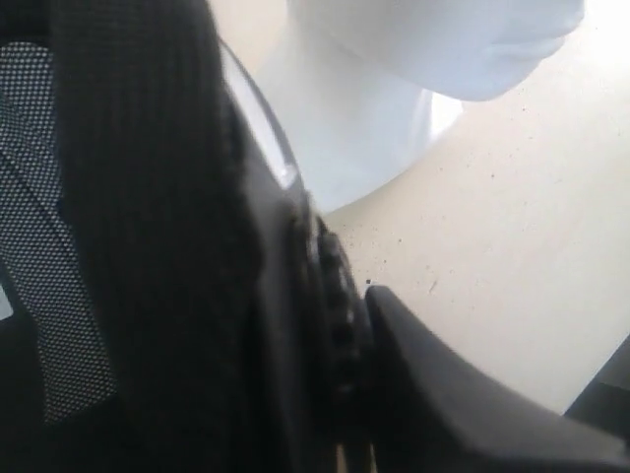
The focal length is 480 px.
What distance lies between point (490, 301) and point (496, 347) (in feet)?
0.113

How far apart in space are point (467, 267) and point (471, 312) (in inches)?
1.41

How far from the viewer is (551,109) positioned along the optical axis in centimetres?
44.3

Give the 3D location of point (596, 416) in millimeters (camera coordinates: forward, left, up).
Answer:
(343, -198, -141)

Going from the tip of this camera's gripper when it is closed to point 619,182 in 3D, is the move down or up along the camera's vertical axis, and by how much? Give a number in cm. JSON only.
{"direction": "up", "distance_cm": 5.9}

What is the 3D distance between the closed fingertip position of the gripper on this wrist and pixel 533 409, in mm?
60

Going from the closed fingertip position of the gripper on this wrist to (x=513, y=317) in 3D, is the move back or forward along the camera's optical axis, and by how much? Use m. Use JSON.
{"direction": "forward", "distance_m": 0.250}

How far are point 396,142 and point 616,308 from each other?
212 mm

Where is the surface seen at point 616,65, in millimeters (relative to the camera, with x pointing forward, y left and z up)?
(462, -287, 141)

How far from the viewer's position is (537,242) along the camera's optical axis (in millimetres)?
393

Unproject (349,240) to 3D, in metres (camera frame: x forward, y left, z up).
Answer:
(0.390, -0.030, -0.021)

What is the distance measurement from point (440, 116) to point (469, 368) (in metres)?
0.367

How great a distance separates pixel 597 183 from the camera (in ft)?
1.360

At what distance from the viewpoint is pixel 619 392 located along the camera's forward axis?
1.147 ft

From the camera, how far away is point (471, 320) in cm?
36.8

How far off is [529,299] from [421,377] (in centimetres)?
33.8

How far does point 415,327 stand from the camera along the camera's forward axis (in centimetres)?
9.4

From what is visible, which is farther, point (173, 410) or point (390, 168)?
point (390, 168)

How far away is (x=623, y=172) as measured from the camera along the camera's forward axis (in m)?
0.418

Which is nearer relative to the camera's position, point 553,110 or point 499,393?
point 499,393

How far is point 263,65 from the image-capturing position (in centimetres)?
45.4

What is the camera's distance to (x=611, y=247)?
39.3cm

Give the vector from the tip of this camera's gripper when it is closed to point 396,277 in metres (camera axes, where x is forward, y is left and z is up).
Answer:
(0.260, -0.063, -0.017)

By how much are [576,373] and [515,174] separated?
0.534 feet

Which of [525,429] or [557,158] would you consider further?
[557,158]
